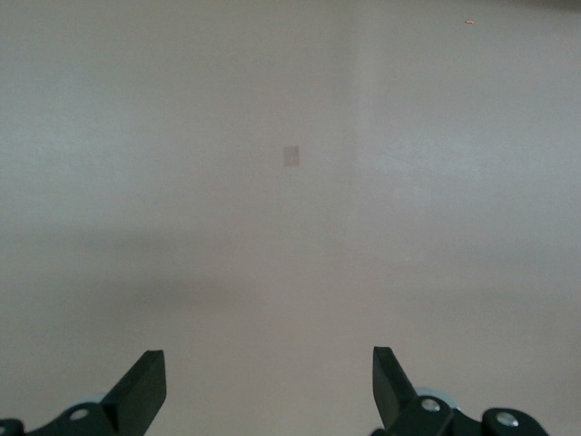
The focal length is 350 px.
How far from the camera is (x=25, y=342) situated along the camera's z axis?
21.72 inches

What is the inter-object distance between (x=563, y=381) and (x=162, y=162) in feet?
2.472

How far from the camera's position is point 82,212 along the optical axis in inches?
21.17

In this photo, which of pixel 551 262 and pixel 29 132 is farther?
pixel 551 262

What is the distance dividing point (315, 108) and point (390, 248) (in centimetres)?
24.9

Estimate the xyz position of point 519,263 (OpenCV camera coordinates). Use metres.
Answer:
(0.371, 0.069, 0.572)

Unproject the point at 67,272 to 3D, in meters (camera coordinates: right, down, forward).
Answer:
(-0.352, 0.078, 0.545)

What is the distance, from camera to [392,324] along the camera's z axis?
1.879ft

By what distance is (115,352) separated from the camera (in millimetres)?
559

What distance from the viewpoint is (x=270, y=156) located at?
0.541 meters

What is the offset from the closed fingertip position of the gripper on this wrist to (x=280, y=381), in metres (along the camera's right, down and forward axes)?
(-0.010, 0.200, 0.410)

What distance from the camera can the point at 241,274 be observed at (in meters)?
0.556

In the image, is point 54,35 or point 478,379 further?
point 478,379

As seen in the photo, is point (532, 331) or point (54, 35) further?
point (532, 331)

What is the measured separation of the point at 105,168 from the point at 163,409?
39.7 centimetres

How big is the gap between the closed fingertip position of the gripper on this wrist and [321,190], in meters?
0.404

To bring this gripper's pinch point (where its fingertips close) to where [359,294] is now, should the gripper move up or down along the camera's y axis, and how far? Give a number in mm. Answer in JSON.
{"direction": "down", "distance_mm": 55}

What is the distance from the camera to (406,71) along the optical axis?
0.537m

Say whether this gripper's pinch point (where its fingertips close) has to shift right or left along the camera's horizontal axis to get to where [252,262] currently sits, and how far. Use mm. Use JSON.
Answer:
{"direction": "left", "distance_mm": 53}

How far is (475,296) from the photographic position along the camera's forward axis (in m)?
0.574

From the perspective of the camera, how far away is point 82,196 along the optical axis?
21.08 inches

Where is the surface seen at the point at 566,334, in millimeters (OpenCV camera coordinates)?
(460, 189, 586)

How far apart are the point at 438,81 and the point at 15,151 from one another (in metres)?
0.653

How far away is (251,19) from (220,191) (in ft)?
0.855

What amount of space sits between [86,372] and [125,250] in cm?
21.1
